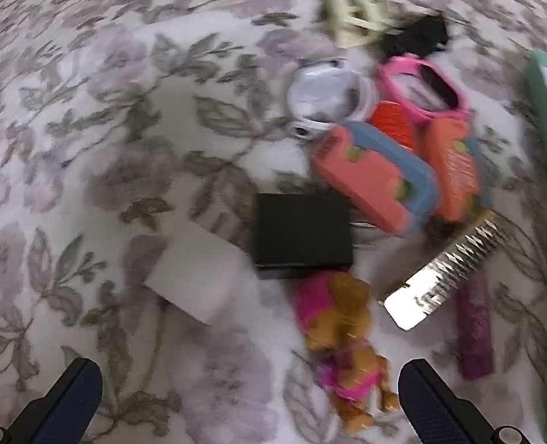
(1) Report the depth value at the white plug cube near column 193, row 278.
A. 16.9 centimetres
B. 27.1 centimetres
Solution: A
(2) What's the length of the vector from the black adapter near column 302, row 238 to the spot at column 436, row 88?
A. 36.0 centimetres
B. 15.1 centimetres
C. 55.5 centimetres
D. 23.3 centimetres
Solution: B
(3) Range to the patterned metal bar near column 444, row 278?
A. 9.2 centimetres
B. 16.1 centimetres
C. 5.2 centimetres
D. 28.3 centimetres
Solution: B
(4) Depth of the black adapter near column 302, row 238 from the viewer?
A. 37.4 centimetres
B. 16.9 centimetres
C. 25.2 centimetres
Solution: B
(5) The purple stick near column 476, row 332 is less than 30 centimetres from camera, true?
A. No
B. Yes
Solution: B
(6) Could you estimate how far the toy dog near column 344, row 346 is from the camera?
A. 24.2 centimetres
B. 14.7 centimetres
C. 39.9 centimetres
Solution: B
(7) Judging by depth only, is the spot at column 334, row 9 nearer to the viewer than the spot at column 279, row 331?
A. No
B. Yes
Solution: A
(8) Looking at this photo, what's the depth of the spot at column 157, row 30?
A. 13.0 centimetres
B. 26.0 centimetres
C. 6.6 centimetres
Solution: B
